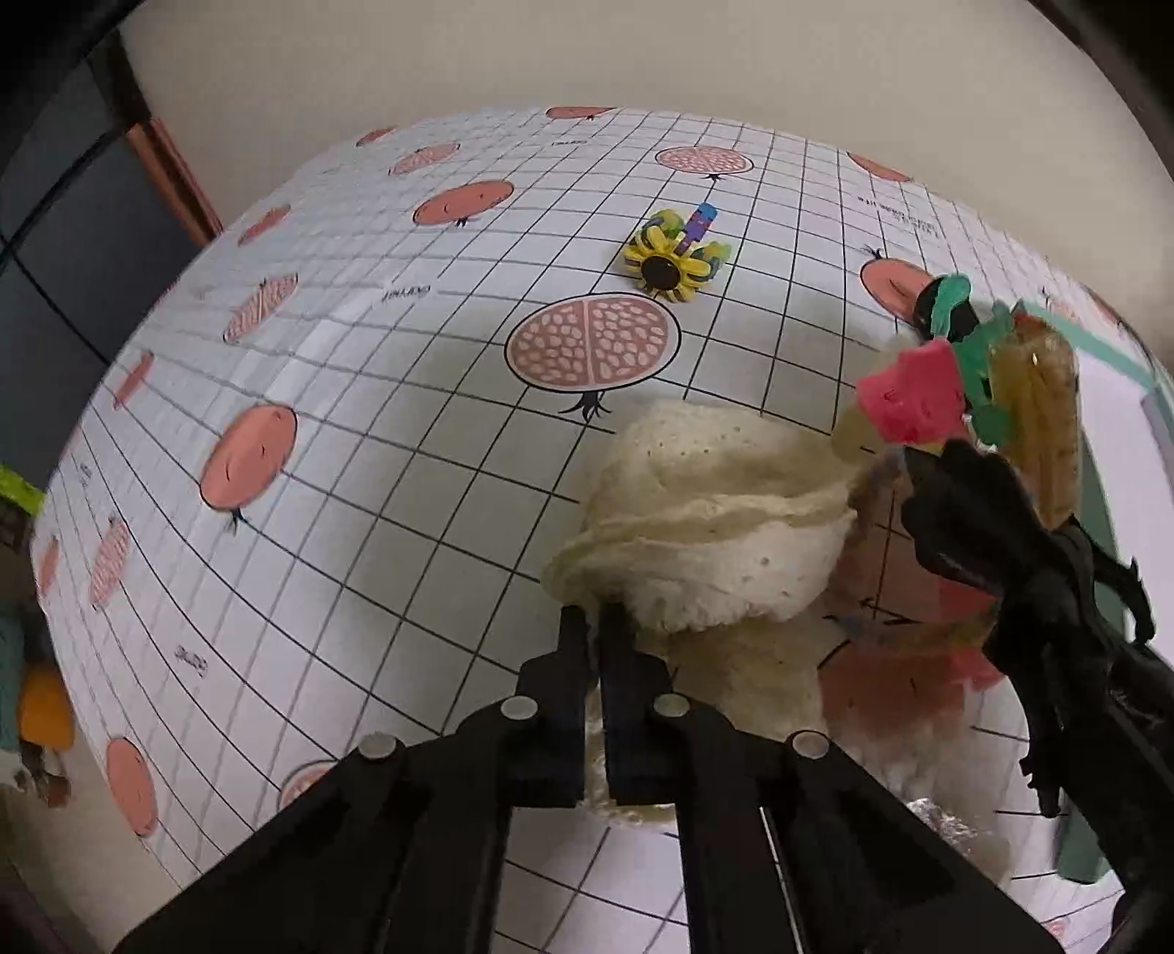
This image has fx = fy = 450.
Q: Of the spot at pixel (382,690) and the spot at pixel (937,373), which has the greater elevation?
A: spot at pixel (937,373)
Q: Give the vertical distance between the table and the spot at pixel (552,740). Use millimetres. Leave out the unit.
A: 51
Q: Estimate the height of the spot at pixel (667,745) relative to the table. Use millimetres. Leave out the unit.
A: 51
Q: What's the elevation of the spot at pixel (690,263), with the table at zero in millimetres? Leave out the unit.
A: 23
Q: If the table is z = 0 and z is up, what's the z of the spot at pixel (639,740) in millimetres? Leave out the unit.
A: 51
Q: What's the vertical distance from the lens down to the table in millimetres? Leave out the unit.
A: 134
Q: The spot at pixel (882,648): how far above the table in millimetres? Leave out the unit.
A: 0
